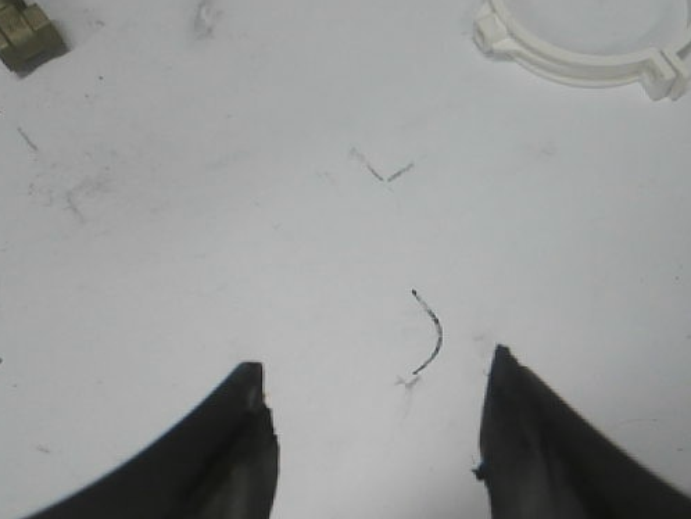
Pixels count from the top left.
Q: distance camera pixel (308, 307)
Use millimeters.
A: 339 mm
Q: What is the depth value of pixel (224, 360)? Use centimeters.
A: 33.4 cm
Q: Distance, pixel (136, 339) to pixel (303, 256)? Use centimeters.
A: 9.1 cm
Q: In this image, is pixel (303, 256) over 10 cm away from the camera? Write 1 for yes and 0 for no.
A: 1
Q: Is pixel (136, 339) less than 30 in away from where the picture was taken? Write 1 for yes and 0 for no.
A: 1
